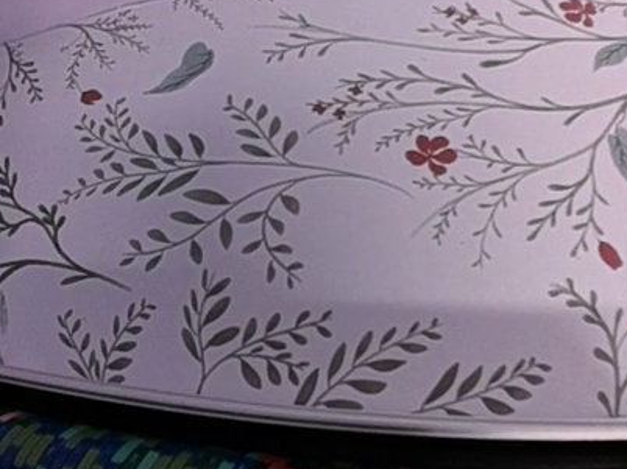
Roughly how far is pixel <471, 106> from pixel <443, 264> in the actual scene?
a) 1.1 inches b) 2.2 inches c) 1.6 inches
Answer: b)
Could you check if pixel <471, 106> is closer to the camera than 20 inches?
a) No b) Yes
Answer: b)
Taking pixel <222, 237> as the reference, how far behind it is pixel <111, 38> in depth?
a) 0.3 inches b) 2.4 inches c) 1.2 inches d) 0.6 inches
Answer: c)
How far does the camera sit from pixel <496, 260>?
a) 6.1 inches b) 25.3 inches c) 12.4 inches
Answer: a)
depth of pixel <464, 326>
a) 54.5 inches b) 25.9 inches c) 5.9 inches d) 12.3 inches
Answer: c)
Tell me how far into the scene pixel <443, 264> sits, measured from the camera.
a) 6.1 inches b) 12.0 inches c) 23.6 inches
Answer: a)
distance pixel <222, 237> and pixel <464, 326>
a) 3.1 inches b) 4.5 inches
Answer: a)
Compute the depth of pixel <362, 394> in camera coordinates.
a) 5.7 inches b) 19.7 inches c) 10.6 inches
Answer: a)
